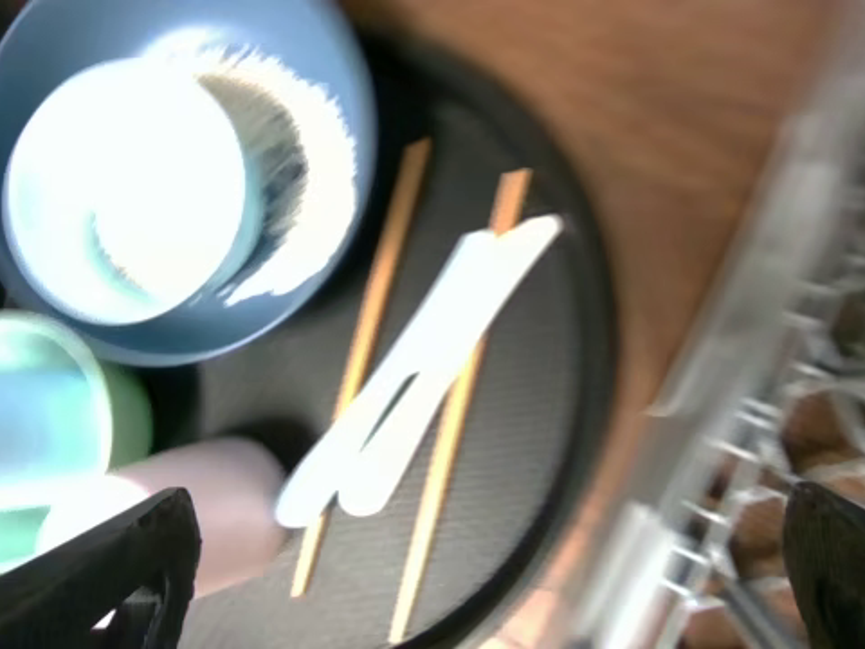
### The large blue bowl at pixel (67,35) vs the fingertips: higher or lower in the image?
higher

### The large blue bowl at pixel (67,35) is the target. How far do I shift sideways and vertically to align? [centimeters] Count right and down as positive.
[-21.3, -8.1]

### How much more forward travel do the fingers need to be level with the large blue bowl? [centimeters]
25.1

